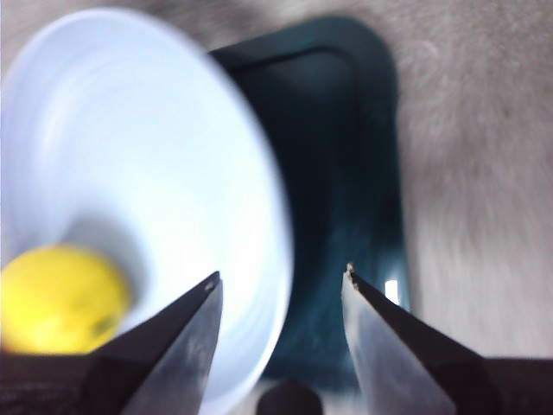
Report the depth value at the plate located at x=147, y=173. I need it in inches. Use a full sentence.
Measured from the camera, the plate located at x=147, y=173 is 8 in away.
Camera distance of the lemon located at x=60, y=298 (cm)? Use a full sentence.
From the viewpoint of this photo, the lemon located at x=60, y=298 is 19 cm away.
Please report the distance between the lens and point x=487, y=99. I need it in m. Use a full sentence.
The distance from the camera to point x=487, y=99 is 0.14 m.
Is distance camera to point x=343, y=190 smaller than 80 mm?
No
